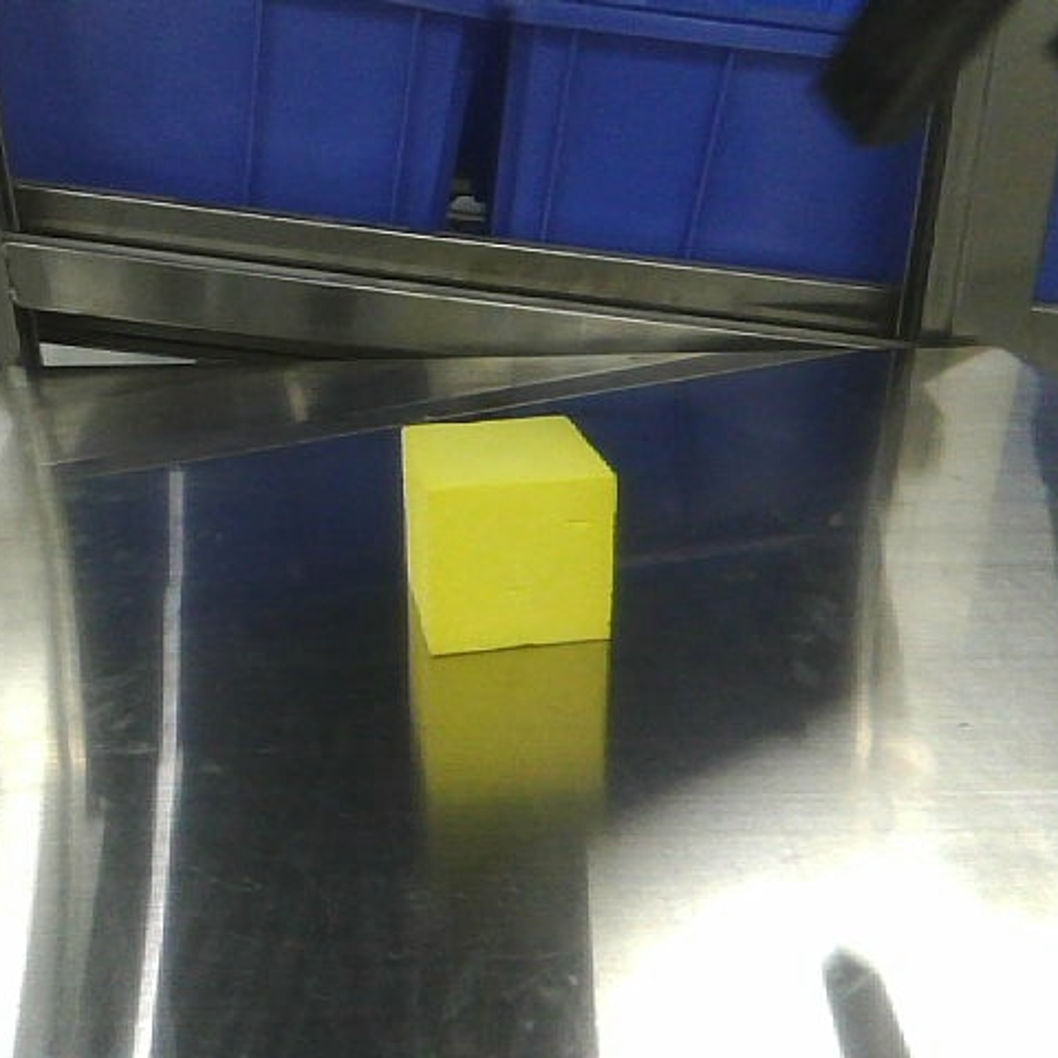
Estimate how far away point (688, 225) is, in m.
0.73
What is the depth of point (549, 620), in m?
0.35
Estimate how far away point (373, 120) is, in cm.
72.9
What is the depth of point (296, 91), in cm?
72.2
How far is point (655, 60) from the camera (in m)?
0.70
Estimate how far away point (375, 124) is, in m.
0.73
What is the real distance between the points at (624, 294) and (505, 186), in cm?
11.6
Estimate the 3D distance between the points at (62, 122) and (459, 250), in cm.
27.9
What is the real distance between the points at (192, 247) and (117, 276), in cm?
6.3
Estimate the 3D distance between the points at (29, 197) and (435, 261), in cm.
26.4
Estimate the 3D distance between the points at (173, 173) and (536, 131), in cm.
24.7
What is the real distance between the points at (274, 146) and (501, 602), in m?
0.50
